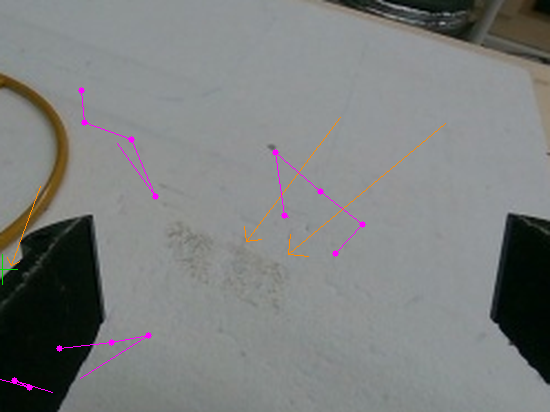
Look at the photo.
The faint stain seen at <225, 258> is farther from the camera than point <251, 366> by 3.2 centimetres.
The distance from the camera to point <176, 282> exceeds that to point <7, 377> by 11.8 centimetres.
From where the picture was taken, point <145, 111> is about 25.3 centimetres away.
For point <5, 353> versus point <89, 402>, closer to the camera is point <5, 353>.
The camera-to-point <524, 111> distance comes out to 33.9 centimetres.
